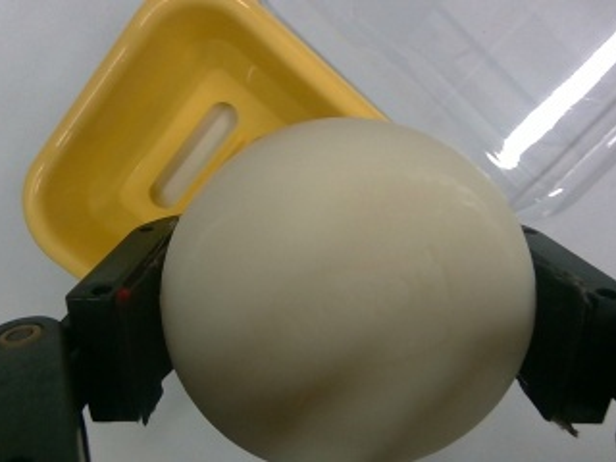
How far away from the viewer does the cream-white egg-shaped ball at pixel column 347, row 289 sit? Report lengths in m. The distance between the lens and the cream-white egg-shaped ball at pixel column 347, row 289 is 0.068 m.
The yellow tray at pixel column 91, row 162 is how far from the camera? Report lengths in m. In this image, the depth of the yellow tray at pixel column 91, row 162 is roughly 0.125 m.
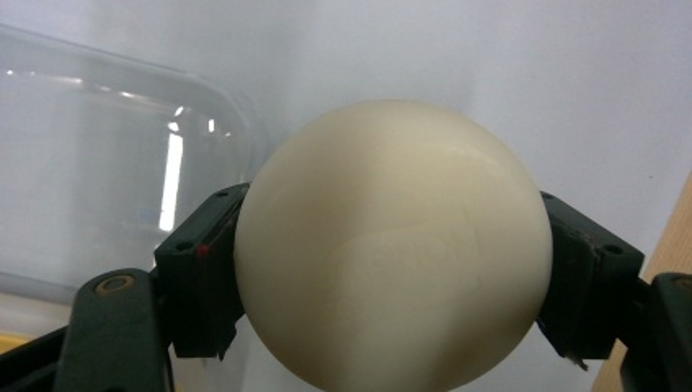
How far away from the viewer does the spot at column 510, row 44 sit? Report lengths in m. The distance between the lens and the spot at column 510, row 44 is 0.126 m.
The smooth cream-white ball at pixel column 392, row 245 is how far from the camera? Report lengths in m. In this image, the depth of the smooth cream-white ball at pixel column 392, row 245 is roughly 0.067 m.
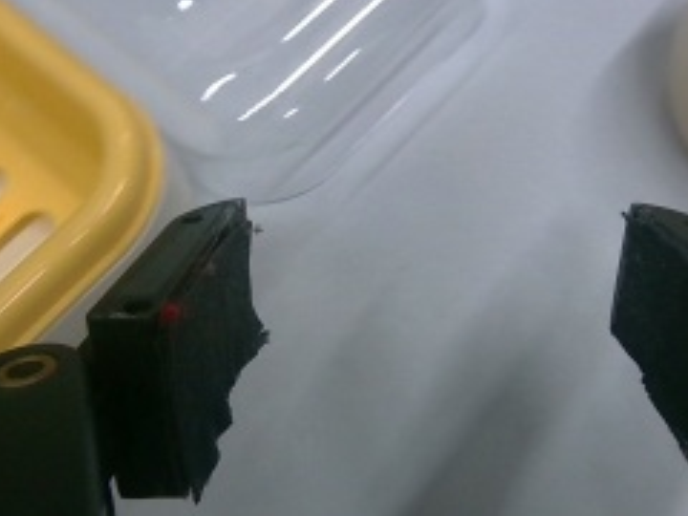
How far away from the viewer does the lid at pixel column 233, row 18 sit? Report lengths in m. The distance between the lens and the lid at pixel column 233, row 18 is 0.162 m.
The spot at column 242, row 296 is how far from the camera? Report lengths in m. In this image, the depth of the spot at column 242, row 296 is roughly 0.091 m.
